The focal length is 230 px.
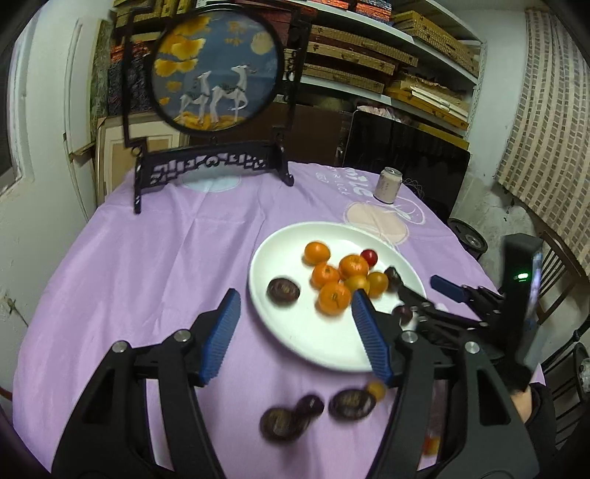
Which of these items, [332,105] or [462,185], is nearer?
[332,105]

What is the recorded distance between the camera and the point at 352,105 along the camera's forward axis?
118.0cm

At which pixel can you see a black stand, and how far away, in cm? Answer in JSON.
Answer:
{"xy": [214, 110], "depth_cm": 41.2}

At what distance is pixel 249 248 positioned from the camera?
348 millimetres

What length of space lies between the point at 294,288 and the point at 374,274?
11.7cm

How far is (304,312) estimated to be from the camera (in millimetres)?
272

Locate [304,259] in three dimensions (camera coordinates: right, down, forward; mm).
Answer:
(15, 40, 349)

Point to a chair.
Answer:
(553, 272)

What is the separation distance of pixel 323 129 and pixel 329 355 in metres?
1.168

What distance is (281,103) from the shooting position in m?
1.050

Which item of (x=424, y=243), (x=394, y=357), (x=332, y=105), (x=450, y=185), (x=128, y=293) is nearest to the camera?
(x=394, y=357)

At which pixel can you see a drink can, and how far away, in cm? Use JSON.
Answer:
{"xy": [386, 184], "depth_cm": 56.4}

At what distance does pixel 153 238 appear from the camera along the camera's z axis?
332mm

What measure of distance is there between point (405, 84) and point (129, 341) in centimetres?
158.7

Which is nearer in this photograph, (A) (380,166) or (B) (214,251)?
(B) (214,251)

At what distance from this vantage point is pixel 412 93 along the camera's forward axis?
1022 millimetres

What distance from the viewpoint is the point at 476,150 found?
1.197m

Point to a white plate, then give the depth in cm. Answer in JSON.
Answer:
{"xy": [295, 331], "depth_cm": 24.6}

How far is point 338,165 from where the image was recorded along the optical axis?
1.277 metres

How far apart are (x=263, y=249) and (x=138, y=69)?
420 mm

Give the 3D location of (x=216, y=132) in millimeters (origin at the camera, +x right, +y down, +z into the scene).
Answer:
(-175, -226, 448)
